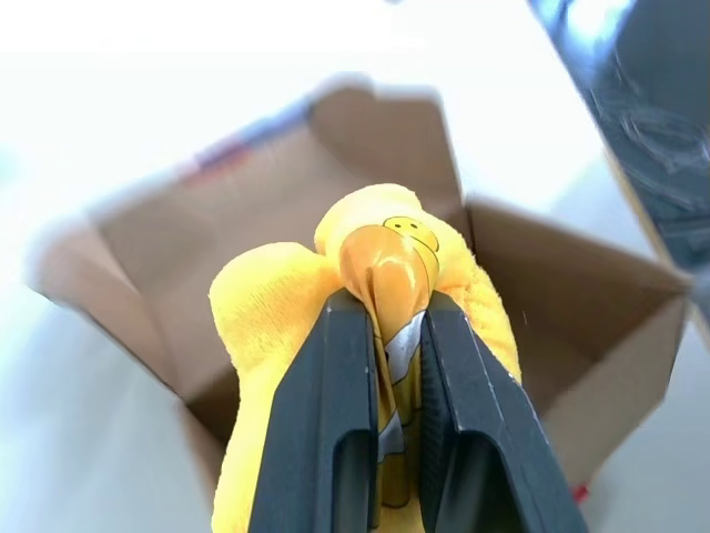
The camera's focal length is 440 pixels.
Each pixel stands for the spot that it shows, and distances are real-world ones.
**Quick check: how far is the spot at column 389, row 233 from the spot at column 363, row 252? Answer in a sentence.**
The spot at column 363, row 252 lies at a distance from the spot at column 389, row 233 of about 0.3 inches.

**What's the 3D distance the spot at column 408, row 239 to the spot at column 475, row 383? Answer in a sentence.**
The vector from the spot at column 408, row 239 to the spot at column 475, row 383 has a length of 1.2 inches.

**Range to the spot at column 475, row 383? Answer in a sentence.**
The distance from the camera to the spot at column 475, row 383 is 2.5 inches.

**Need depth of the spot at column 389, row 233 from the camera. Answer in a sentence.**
From the lens, the spot at column 389, row 233 is about 3.3 inches away.

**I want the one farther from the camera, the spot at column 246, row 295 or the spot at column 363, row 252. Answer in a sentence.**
In terms of distance to the camera, between the spot at column 246, row 295 and the spot at column 363, row 252 the larger belongs to the spot at column 246, row 295.

